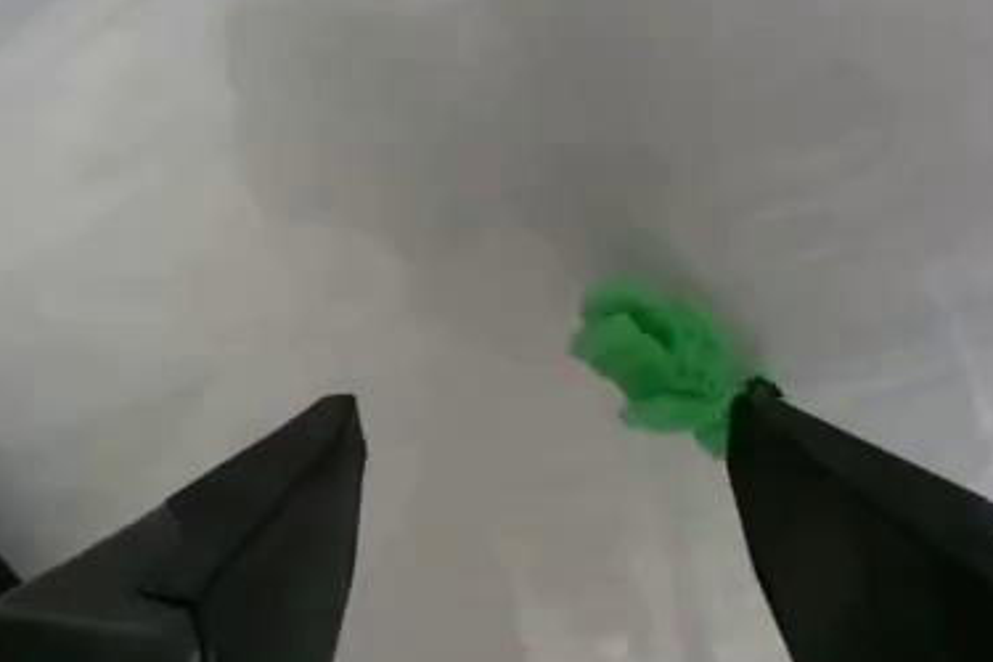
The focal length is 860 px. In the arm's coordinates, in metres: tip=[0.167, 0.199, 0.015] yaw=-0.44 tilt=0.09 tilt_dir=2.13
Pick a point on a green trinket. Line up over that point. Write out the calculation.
Green trinket: pixel (697, 401)
Spot straight below the gripper: (544, 387)
Error right in the image ≈ 0.022 m
Error up in the image ≈ 0.000 m
Image right, in the arm's axes = (cos(yaw), sin(yaw)) = (cos(-0.44), sin(-0.44)) = (0.905, -0.426)
Image up, in the arm's axes = (-sin(yaw), cos(yaw)) = (0.426, 0.905)
Move = error right × image right + error up × image up = 0.022 × (0.905, -0.426) + 0.000 × (0.426, 0.905) = (0.020, -0.009) m
New position = tip + move = (0.167, 0.199) + (0.020, -0.009) = (0.187, 0.190) m
Distance to move = √(0.020² + (-0.009)²) = 0.022 m
Lined up already (within 0.02 m)? 0.022 ≥ 0.02, so no
